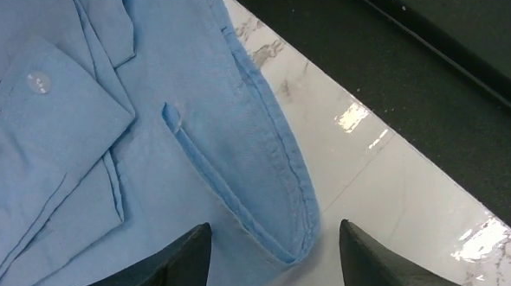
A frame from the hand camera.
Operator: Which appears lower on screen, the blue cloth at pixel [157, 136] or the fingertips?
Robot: The fingertips.
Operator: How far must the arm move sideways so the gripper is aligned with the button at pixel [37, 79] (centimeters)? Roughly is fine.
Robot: Left by 13 centimeters.
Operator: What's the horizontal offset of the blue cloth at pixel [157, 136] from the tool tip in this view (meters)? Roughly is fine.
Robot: Left by 0.06 meters.
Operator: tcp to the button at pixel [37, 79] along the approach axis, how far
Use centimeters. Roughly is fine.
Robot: 8 centimeters.
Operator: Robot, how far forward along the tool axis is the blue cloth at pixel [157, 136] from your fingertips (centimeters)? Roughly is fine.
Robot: 6 centimeters.
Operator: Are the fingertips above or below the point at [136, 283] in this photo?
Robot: Above.
